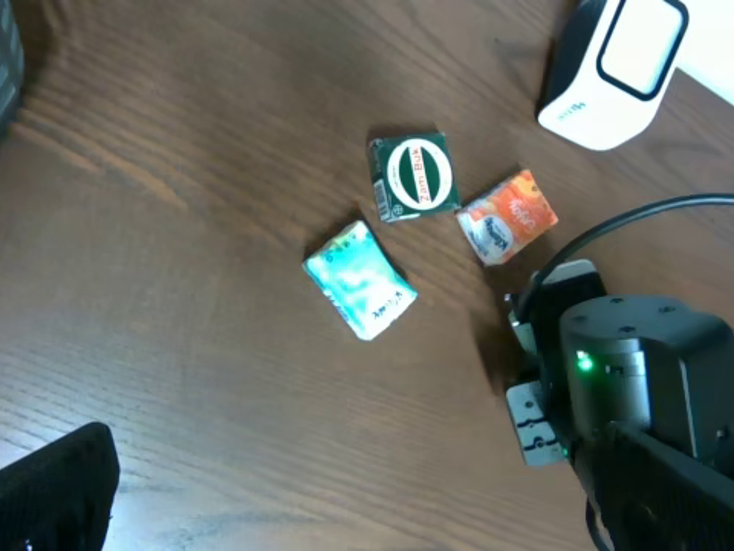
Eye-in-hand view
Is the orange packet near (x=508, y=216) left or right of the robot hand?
Right.
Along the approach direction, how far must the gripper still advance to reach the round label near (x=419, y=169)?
0.320 m.
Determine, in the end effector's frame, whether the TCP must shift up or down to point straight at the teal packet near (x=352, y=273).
Down.
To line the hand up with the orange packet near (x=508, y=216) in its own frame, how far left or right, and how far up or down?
Right 0.131 m; down 0.065 m.
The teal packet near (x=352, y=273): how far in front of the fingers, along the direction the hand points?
0.253 m.
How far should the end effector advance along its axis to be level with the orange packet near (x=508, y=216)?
0.324 m.
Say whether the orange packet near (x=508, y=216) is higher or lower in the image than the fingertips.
Higher.
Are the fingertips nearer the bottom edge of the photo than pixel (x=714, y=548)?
No.
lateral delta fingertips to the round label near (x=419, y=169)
Right 0.054 m.
